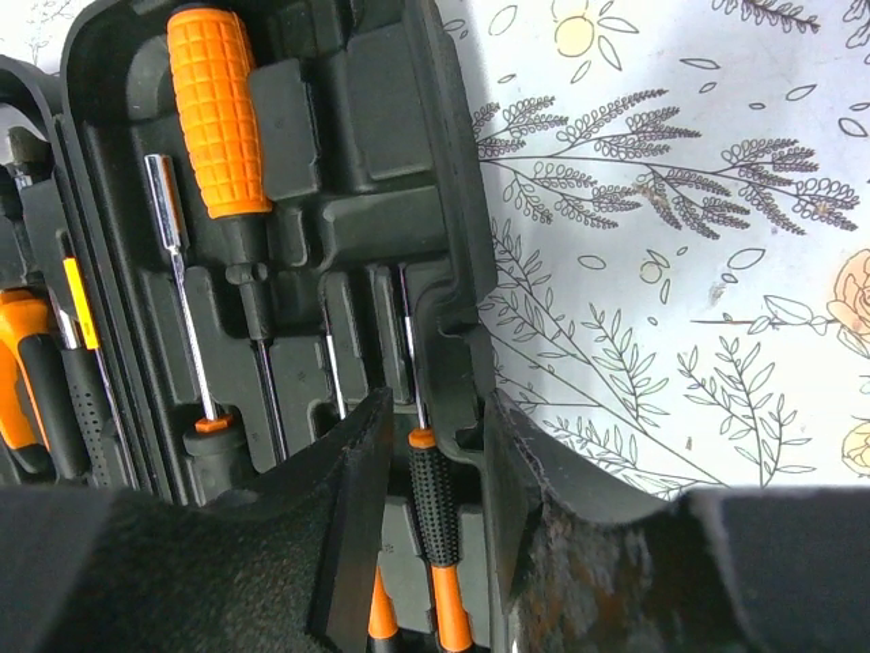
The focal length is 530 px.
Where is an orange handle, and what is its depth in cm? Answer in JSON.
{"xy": [210, 46], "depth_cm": 16.1}
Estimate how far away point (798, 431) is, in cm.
14.2
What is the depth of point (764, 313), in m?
0.14
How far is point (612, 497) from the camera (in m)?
0.07
